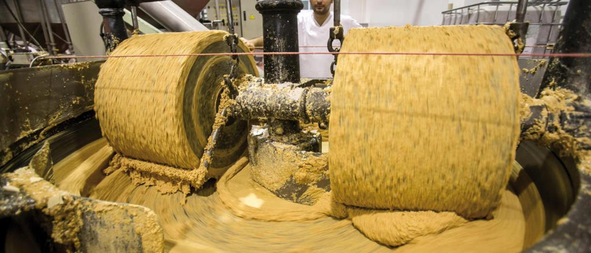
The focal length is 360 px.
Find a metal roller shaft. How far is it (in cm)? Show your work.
Location: (284, 103)
Edges: (236, 101), (329, 105)
Size in pixels = √((329 − 236)² + (105 − 101)²) = 93 px
True size ≈ 38.6 cm
Distance = focal length × true size ÷ size in pixels = 360 × 38.6 ÷ 93 = 149.4 cm
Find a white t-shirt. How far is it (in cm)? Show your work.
Location: (318, 39)
Edges: (308, 77), (330, 12)
Size in pixels = √((330 − 308)² + (77 − 12)²) = 69 px
True size ≈ 58.3 cm
Distance = focal length × true size ÷ size in pixels = 360 × 58.3 ÷ 69 = 304.2 cm
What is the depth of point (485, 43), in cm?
112.8
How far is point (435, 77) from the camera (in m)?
1.103
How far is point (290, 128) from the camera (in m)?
1.622
